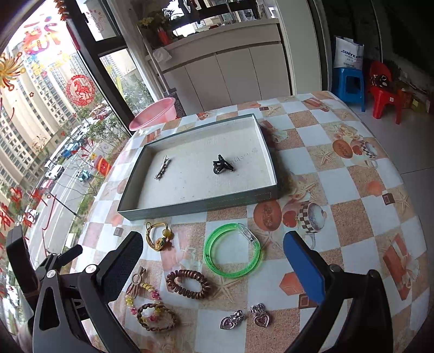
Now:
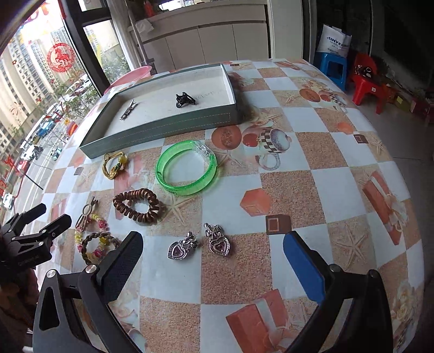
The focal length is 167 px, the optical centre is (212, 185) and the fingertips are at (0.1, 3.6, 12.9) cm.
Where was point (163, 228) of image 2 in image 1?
[214, 304]
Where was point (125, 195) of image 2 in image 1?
[177, 273]
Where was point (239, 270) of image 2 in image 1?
[275, 334]
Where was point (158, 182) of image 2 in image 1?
[207, 264]
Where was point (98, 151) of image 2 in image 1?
[137, 216]
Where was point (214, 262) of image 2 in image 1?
[257, 329]
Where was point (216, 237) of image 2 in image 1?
[259, 314]
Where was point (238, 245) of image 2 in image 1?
[276, 317]
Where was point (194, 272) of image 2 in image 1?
[240, 337]
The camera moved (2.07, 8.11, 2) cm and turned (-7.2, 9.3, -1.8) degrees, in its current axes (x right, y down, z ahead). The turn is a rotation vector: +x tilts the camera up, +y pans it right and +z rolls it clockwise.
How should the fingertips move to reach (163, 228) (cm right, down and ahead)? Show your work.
In image 1: (214, 304)
Lens distortion: too large to triangulate
Depth: about 16.6 cm
Right of the camera: about -5.2 cm
Down from the camera: about 4.5 cm
From the fingertips = (right, down, depth) - fingertips = (-5.2, 4.5, 16.6) - (0.1, 3.6, 12.9) = (-5.3, 0.9, 3.7) cm
Between the fingers? no
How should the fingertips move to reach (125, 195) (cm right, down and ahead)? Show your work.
In image 1: (177, 273)
Lens distortion: too large to triangulate
Depth: about 18.5 cm
Right of the camera: about -10.6 cm
Down from the camera: about 1.2 cm
From the fingertips = (right, down, depth) - fingertips = (-10.6, 1.2, 18.5) - (0.1, 3.6, 12.9) = (-10.7, -2.4, 5.6) cm
Between the fingers? no
